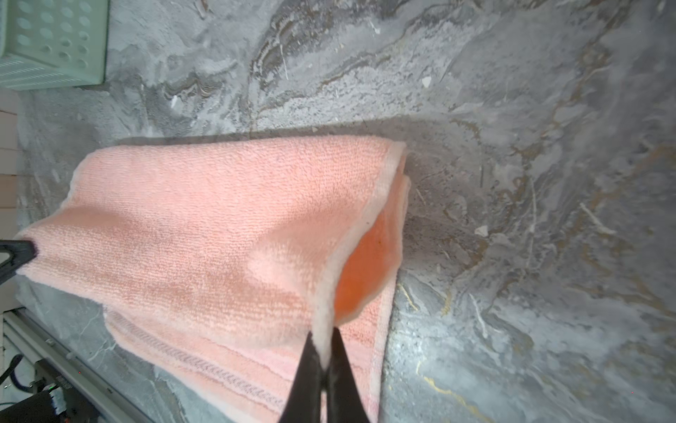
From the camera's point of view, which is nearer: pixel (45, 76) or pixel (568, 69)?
pixel (568, 69)
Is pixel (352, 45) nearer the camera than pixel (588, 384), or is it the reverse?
pixel (588, 384)
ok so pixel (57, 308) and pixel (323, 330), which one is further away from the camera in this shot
pixel (57, 308)
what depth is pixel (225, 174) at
approx. 0.183 metres
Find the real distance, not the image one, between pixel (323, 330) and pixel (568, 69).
approx. 0.158 metres
